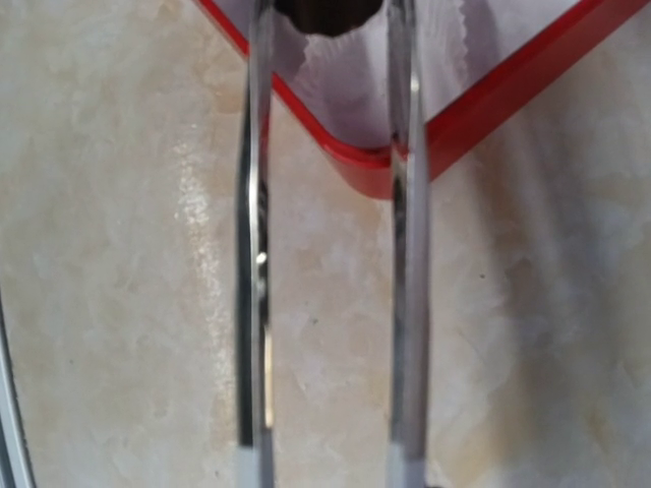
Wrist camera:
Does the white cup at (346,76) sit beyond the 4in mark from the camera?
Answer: Yep
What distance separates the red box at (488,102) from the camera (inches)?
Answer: 5.9in
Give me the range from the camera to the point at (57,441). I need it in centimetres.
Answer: 21.8cm
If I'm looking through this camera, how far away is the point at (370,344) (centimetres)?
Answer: 19.5cm
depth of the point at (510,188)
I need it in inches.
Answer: 7.5in
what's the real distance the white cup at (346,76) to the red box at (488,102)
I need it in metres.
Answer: 0.063m
